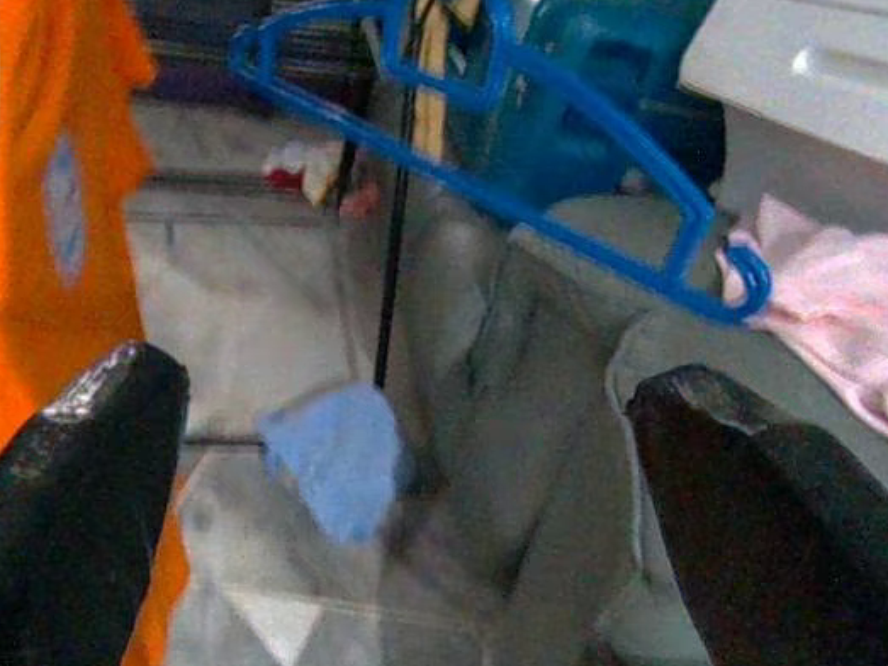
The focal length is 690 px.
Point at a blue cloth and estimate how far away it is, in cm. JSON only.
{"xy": [340, 445], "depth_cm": 103.4}
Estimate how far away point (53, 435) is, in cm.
7.1
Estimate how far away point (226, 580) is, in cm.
92.8
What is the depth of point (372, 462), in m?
1.029
